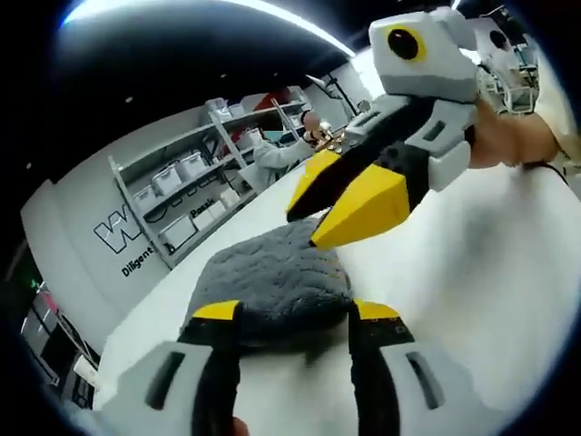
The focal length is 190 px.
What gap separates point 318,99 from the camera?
4912 mm

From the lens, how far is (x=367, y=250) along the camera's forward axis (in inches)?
7.95

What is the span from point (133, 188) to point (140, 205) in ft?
1.807

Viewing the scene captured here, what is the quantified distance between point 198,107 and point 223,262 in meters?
3.702

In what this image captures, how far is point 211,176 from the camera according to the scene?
279.8 centimetres

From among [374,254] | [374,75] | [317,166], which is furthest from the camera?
[374,75]

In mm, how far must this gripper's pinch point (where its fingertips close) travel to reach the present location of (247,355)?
100

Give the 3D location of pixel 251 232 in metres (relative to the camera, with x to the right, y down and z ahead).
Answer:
(-0.119, 0.042, 0.533)

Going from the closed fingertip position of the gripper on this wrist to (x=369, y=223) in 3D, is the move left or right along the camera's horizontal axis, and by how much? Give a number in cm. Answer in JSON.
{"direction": "right", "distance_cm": 3.6}

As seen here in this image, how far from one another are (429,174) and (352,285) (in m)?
0.130

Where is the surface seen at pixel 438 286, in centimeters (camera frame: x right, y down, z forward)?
(11.1, 5.2, 10.9)

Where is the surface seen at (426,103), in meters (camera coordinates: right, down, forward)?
(0.093, -0.081, 0.093)

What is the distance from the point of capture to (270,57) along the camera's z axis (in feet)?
8.925

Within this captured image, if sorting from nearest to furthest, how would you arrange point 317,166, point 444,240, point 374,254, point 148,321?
point 317,166
point 444,240
point 374,254
point 148,321

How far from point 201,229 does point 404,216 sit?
2.265 meters

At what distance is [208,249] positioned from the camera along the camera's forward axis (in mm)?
690

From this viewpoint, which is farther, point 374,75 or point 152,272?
point 374,75

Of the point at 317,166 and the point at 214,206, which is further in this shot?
the point at 214,206

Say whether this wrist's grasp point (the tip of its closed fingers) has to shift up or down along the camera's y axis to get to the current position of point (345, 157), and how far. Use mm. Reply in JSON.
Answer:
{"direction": "up", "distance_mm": 87}

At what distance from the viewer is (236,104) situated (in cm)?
275.0

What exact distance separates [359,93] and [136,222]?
580.8cm

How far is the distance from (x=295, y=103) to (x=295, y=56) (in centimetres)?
116.9

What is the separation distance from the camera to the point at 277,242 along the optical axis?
0.225 meters

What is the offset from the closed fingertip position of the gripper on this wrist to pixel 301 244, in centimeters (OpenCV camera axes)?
(1.1, -2.2, 7.8)

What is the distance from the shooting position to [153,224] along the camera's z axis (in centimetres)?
200.4

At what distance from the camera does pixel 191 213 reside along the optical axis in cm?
244.6
